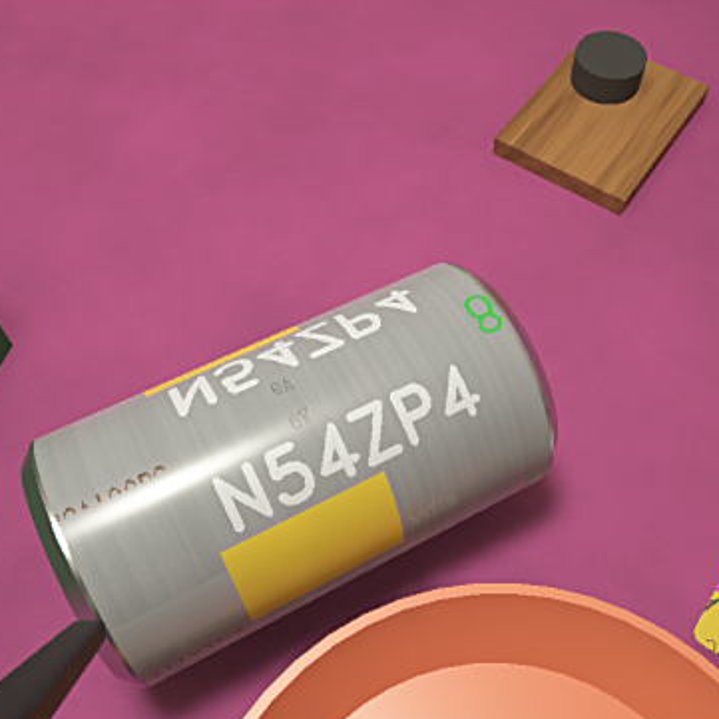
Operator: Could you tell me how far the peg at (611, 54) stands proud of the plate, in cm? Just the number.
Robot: 1.2
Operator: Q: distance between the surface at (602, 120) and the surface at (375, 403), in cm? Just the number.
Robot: 18.3
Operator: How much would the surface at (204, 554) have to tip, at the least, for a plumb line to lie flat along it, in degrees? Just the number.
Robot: 49
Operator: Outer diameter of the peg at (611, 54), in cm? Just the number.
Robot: 2.7
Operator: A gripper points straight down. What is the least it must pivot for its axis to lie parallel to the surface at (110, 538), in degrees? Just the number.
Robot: 69
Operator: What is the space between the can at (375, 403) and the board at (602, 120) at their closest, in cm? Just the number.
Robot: 8.8
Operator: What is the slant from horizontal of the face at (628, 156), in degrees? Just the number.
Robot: 0
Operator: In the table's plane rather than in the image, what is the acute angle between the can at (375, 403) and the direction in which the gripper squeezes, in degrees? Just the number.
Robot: 30
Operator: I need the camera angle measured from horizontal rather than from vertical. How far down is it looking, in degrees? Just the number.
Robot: 58
